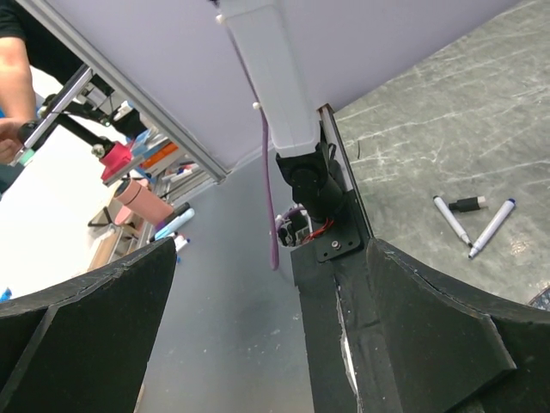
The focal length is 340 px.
How far across, left or right, is the blue-ended pen seen at (491, 227) from the jaws (cm)? Count left as positive.

-24.1

Is the black cap seen at (470, 204) further left than the gripper is? Yes or no?

no

If I wanted my jaws lined up with the white pen seen at (449, 219), how far would I slide sideways (cm)? Count left as positive.

-21.1

how far ahead of the gripper tips is the black cap seen at (470, 204) along its axis
In cm, please.

17.9

Would the blue-ended pen seen at (491, 227) remain out ahead of the end effector after it moves 20 centimeters forward? Yes or no?

no

After going 30 centimeters forward, am I still short of the white pen seen at (449, 219)? Yes or no?

no

